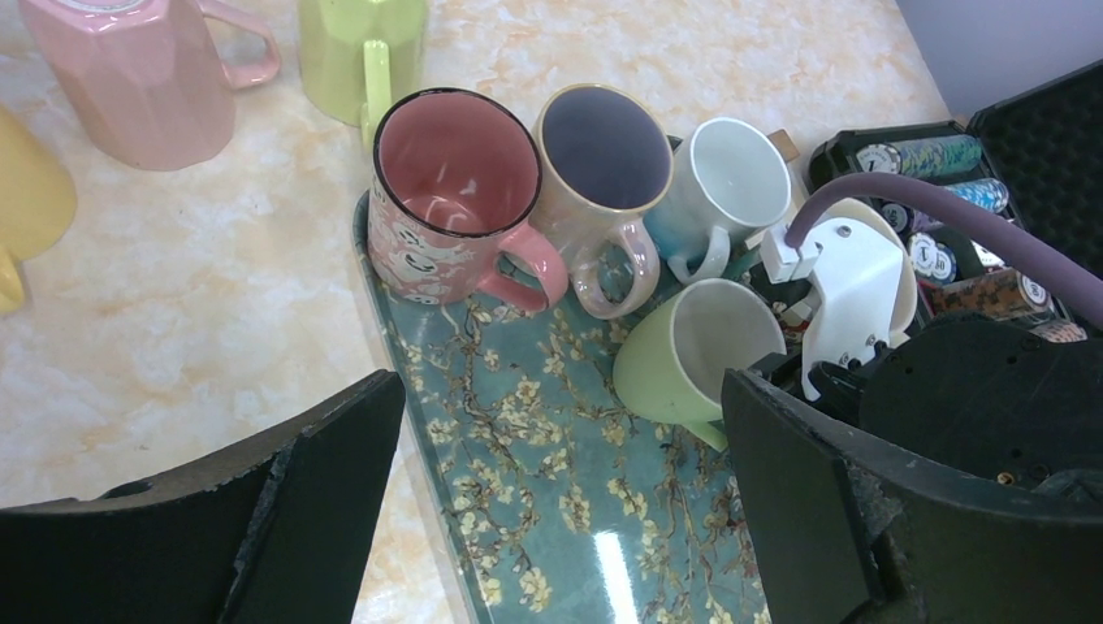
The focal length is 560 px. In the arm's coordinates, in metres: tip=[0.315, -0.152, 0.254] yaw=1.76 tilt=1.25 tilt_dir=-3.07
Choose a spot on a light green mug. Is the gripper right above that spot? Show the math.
Light green mug: at (710, 332)
Where the gripper would land: (434, 465)
Offset right in the image ~ 0.166 m
Offset up in the image ~ 0.087 m
Image right, in the arm's axes = (cos(yaw), sin(yaw)) = (cos(1.76), sin(1.76)) = (-0.188, 0.982)
Image up, in the arm's axes = (-sin(yaw), cos(yaw)) = (-0.982, -0.188)
Move = offset right * image right + offset up * image up = 0.166 * (-0.188, 0.982) + 0.087 * (-0.982, -0.188) = (-0.117, 0.147) m
Target = tip + move = (0.315, -0.152) + (-0.117, 0.147) = (0.198, -0.005) m
Distance to move = sqrt((-0.117)**2 + 0.147**2) = 0.188 m
Lined up (within 0.02 m)? 0.188 >= 0.02, so no
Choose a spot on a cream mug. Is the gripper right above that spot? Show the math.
Cream mug: at (602, 146)
Where the gripper would land: (434, 465)
Offset right in the image ~ 0.080 m
Offset up in the image ~ 0.199 m
Image right, in the arm's axes = (cos(yaw), sin(yaw)) = (cos(1.76), sin(1.76)) = (-0.188, 0.982)
Image up, in the arm's axes = (-sin(yaw), cos(yaw)) = (-0.982, -0.188)
Move = offset right * image right + offset up * image up = 0.080 * (-0.188, 0.982) + 0.199 * (-0.982, -0.188) = (-0.210, 0.041) m
Target = tip + move = (0.315, -0.152) + (-0.210, 0.041) = (0.105, -0.111) m
Distance to move = sqrt((-0.210)**2 + 0.041**2) = 0.214 m
Lined up (within 0.02 m)? 0.214 >= 0.02, so no
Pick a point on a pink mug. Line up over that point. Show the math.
Pink mug: at (453, 150)
Where the gripper would land: (434, 465)
Offset right in the image ~ -0.016 m (measured in the arm's xy plane; from this camera angle, the point appears right of the landing spot)
Offset up in the image ~ 0.174 m
Image right, in the arm's axes = (cos(yaw), sin(yaw)) = (cos(1.76), sin(1.76)) = (-0.188, 0.982)
Image up, in the arm's axes = (-sin(yaw), cos(yaw)) = (-0.982, -0.188)
Move = offset right * image right + offset up * image up = -0.016 * (-0.188, 0.982) + 0.174 * (-0.982, -0.188) = (-0.168, -0.048) m
Target = tip + move = (0.315, -0.152) + (-0.168, -0.048) = (0.147, -0.200) m
Distance to move = sqrt((-0.168)**2 + (-0.048)**2) = 0.175 m
Already lined up (within 0.02 m)? 0.175 >= 0.02, so no
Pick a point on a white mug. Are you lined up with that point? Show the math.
White mug: at (695, 237)
Where the gripper would land: (434, 465)
Offset right in the image ~ 0.164 m
Offset up in the image ~ 0.162 m
Image right, in the arm's axes = (cos(yaw), sin(yaw)) = (cos(1.76), sin(1.76)) = (-0.188, 0.982)
Image up, in the arm's axes = (-sin(yaw), cos(yaw)) = (-0.982, -0.188)
Move = offset right * image right + offset up * image up = 0.164 * (-0.188, 0.982) + 0.162 * (-0.982, -0.188) = (-0.190, 0.131) m
Target = tip + move = (0.315, -0.152) + (-0.190, 0.131) = (0.125, -0.021) m
Distance to move = sqrt((-0.190)**2 + 0.131**2) = 0.231 m
Lined up (within 0.02 m)? 0.231 >= 0.02, so no
